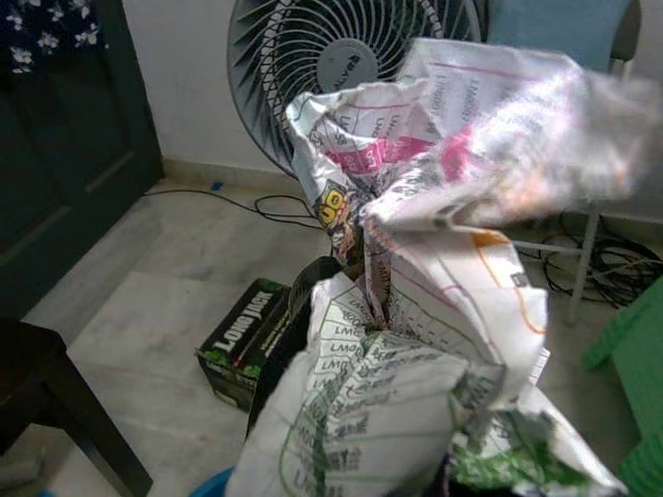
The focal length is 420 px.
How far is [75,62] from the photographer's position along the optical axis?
1.060m

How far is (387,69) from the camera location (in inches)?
16.17

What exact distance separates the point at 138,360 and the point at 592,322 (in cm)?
107.9

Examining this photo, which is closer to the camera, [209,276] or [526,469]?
[526,469]

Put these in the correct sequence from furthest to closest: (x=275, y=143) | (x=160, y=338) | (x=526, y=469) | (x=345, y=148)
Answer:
1. (x=160, y=338)
2. (x=275, y=143)
3. (x=345, y=148)
4. (x=526, y=469)

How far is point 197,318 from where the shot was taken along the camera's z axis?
40.36 inches

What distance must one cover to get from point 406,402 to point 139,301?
111.9 cm

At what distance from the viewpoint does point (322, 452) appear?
0.211ft

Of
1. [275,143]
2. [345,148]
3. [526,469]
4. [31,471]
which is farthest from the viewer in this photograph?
[31,471]

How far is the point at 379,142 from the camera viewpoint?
90mm

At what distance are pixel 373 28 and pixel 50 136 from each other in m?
0.953

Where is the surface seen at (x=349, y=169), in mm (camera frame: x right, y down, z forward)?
(4, -16, 89)

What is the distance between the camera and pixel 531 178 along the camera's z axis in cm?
7.3

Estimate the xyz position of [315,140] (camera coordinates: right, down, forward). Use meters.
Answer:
(-0.004, -0.023, 0.090)

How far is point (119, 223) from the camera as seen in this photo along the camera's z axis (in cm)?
127.9

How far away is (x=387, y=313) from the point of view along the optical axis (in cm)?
7.4

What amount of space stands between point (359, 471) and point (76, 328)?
3.694 feet

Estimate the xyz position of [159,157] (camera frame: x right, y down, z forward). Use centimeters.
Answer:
(-58.9, -30.0, 142.8)

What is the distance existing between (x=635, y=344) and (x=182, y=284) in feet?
3.373

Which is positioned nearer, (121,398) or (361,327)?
(361,327)

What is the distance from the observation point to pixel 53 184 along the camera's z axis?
104.6 centimetres

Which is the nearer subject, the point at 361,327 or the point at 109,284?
the point at 361,327

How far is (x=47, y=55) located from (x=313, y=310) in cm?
104.8
